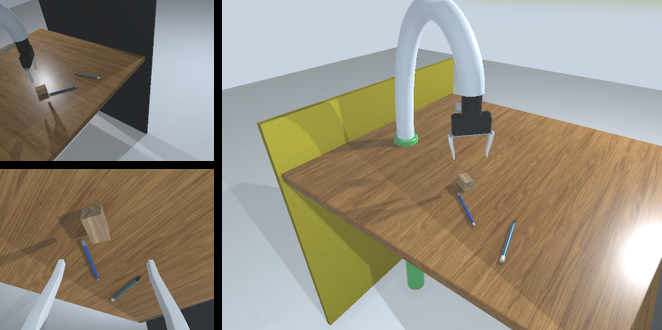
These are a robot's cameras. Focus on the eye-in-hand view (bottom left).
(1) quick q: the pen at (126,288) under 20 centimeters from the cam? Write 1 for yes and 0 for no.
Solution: 0
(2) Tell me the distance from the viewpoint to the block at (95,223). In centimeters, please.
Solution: 18.5 centimeters.
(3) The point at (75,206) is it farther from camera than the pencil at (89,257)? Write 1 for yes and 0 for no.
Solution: 0
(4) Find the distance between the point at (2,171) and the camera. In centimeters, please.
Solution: 16.3 centimeters.
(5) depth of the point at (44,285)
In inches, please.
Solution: 13.8 inches.
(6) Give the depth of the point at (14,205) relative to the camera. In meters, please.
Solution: 0.193 meters.
